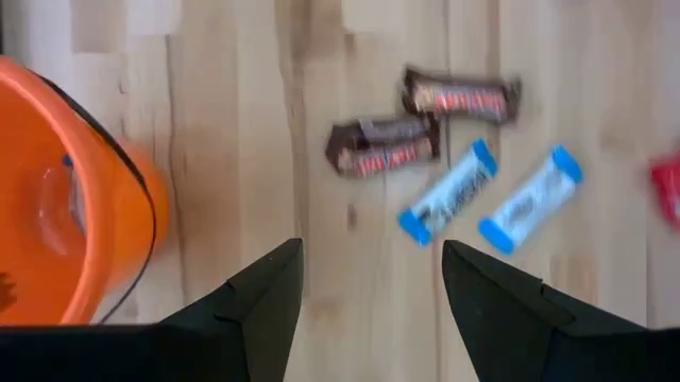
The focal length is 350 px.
> The surface at 230,240 is how far from the camera (m)? Return JSON.
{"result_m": 0.283}
> What's the distance from my viewpoint to the surface at 208,280 (m)? Return JSON.
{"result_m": 0.284}
> I'm trying to figure out if the surface at 283,362 or the surface at 652,20 is closer to the camera. Which? Return JSON.
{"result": "surface at 283,362"}
> Please report the distance between the lens and the surface at 157,255. Use m. Return JSON.
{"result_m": 0.281}
